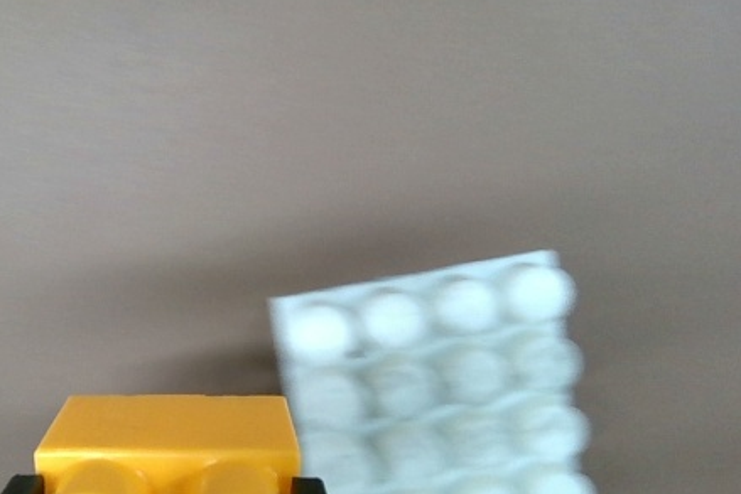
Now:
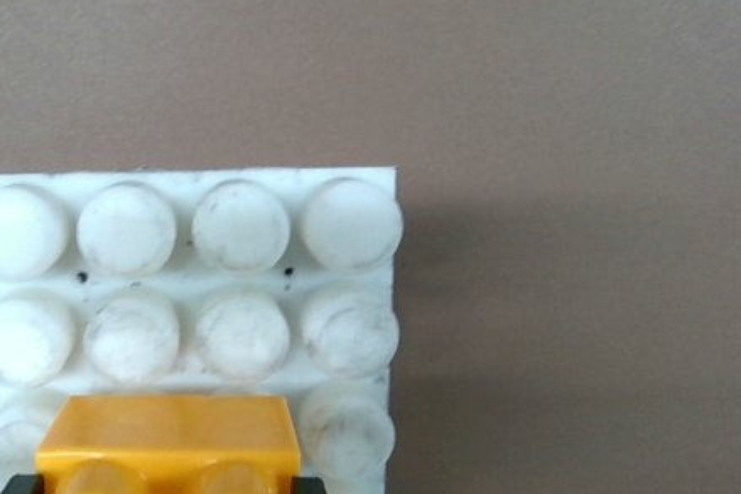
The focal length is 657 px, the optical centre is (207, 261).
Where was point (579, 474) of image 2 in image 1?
[702, 441]
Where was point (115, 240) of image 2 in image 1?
[374, 327]
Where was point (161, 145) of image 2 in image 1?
[385, 259]
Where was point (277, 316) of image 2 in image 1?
[487, 361]
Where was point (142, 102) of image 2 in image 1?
[370, 232]
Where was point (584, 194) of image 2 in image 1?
[671, 247]
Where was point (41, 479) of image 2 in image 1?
on the gripper
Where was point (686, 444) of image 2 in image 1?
out of view
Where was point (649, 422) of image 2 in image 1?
out of view
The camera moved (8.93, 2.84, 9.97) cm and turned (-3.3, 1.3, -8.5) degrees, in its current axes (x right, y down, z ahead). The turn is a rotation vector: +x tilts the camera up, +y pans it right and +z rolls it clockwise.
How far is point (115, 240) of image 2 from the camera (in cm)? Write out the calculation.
Match in image 1: (374, 327)
Lens distortion: small
With the camera's turn undone = (374, 327) rotated by (3.3, -1.3, 8.5) degrees = (349, 311)
Parallax in x = 349 - 115 = 234 px
Pixels from centre = 349 - 207 = 142 px
Depth = (focal length × move right - pixels from centre × move ahead) / parallax = (657 × 8.93 - 142 × 9.97) / 234 = (5867.01 - 1415.74) / 234 = 4451.27 / 234 = 19.0 cm
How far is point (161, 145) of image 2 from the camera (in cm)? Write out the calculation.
Match in image 1: (385, 259)
Lens distortion: small
With the camera's turn undone = (385, 259) rotated by (3.3, -1.3, 8.5) degrees = (370, 246)
Parallax in x = 370 - 161 = 209 px
Pixels from centre = 370 - 207 = 163 px
Depth = (focal length × move right - pixels from centre × move ahead) / parallax = (657 × 8.93 - 163 × 9.97) / 209 = (5867.01 - 1625.11) / 209 = 4241.9 / 209 = 20.3 cm
